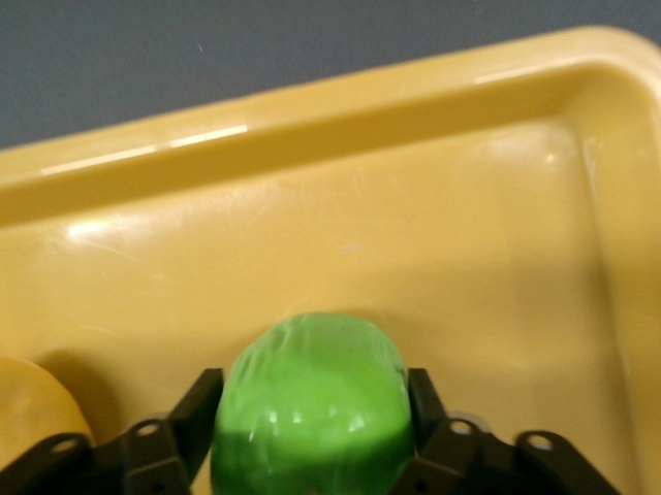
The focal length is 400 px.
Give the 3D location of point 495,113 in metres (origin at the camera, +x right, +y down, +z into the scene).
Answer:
(0.069, -0.057, 0.169)

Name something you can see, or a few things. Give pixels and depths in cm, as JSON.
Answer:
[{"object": "tray", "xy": [310, 135], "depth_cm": 16.2}]

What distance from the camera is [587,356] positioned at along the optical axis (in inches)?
6.72

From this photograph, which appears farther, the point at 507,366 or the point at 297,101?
the point at 507,366

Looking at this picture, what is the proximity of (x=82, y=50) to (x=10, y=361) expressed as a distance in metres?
0.135

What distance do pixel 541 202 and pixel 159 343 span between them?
17.9cm

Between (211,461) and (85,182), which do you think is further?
(85,182)

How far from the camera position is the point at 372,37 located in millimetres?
172

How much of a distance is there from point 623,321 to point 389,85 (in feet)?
0.456

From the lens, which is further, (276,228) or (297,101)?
(276,228)

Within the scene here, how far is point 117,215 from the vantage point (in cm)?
18.0

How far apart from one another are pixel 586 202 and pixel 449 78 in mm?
79

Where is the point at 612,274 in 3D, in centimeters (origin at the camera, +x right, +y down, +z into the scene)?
(12.0, 1.1, 16.9)

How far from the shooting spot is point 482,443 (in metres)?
0.105

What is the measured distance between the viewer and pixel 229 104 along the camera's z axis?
0.154m

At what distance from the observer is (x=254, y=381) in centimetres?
12.0

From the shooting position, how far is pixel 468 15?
170 millimetres

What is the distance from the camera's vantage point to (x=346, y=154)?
0.175 m
